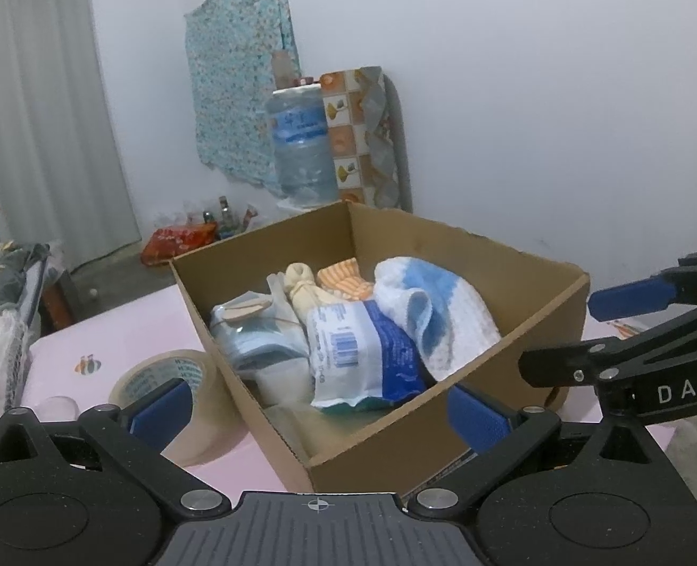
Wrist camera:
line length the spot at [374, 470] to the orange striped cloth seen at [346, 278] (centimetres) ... 28
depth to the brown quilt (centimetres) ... can't see any brown quilt
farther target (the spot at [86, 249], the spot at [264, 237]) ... spot at [86, 249]
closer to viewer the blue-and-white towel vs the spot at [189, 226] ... blue-and-white towel
